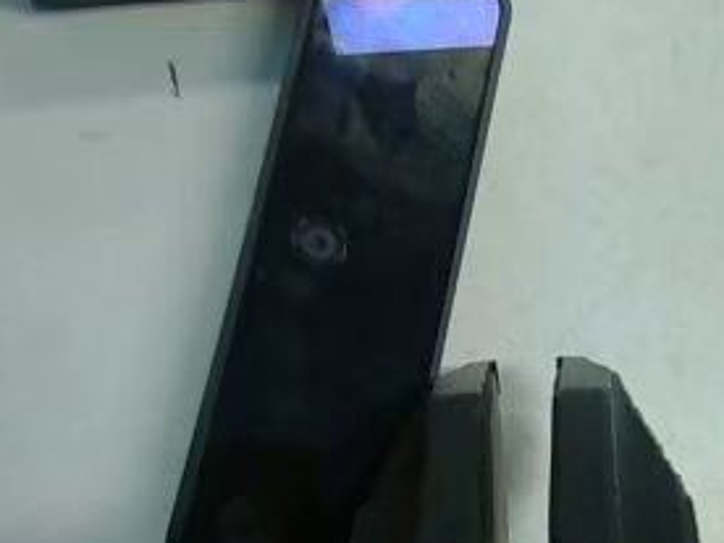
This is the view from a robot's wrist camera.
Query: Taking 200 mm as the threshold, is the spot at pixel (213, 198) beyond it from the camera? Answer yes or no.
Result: No.
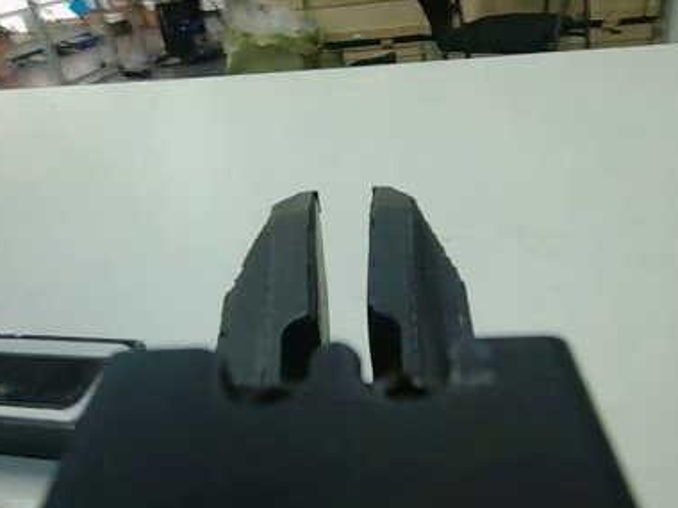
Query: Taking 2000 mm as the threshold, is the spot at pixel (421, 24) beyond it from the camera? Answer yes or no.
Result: Yes.
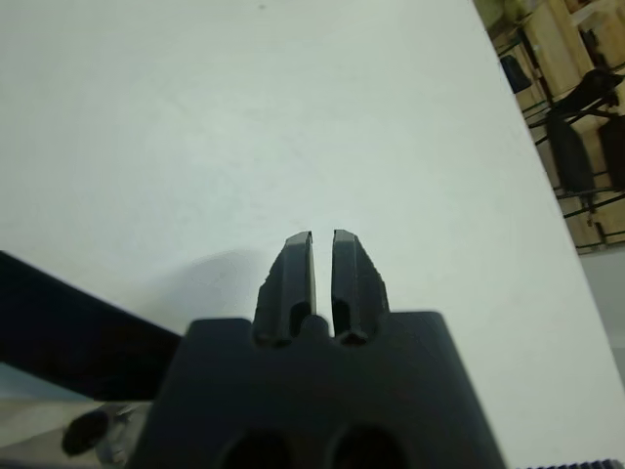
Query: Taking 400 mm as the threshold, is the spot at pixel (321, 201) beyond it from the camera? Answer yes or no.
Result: No.
